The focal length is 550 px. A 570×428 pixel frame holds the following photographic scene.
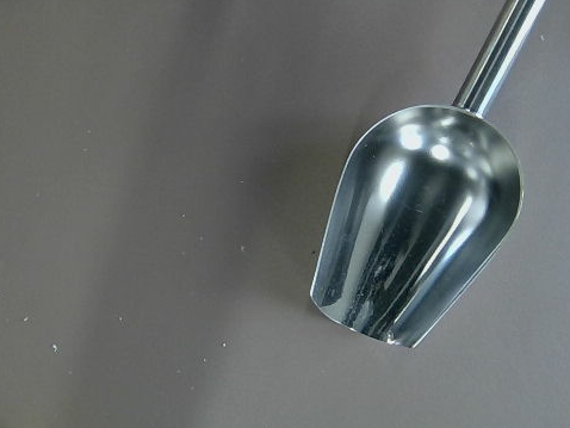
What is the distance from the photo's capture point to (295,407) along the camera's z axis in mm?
356

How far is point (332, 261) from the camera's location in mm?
335

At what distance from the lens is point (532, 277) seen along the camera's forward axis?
342mm

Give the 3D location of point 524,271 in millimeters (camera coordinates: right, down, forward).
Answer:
(147, 35, 343)

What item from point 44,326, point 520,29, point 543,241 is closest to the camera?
point 520,29

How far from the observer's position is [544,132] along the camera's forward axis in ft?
1.11

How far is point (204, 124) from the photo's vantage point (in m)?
0.35

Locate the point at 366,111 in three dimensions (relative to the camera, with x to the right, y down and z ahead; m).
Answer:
(0.051, -0.064, 0.345)

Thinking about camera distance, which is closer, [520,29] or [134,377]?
[520,29]

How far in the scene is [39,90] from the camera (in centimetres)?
35.7

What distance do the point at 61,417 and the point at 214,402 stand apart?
0.10 m

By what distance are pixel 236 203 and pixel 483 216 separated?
0.15m

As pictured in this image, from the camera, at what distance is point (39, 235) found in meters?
0.36

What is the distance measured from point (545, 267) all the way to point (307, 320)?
0.492 ft

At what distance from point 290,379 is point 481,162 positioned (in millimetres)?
177

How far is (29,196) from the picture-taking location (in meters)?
0.36

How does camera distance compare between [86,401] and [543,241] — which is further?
[86,401]
